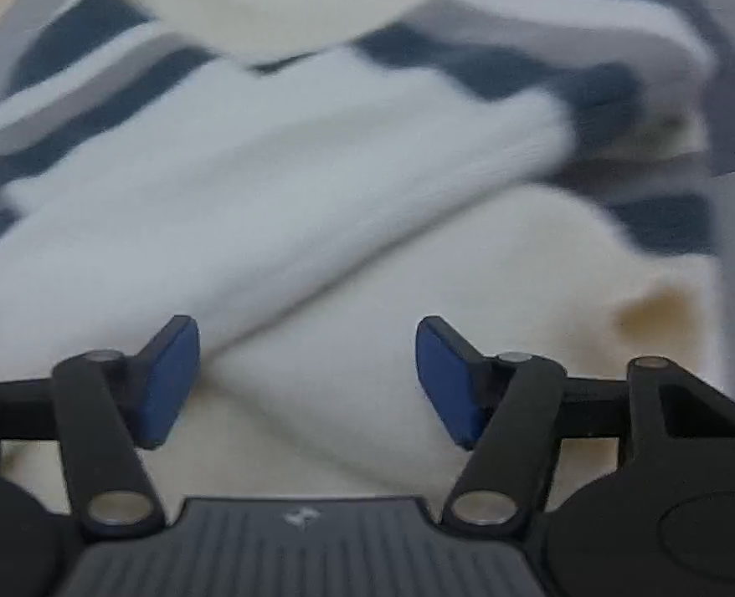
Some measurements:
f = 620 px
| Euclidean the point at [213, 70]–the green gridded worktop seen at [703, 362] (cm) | Not in frame |
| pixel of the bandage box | Bandage box not visible |
| depth of the sweater seen at [295, 183] (cm) | 23 |
| the point at [599, 196]–the point at [334, 369] distance (cm) | 12 |
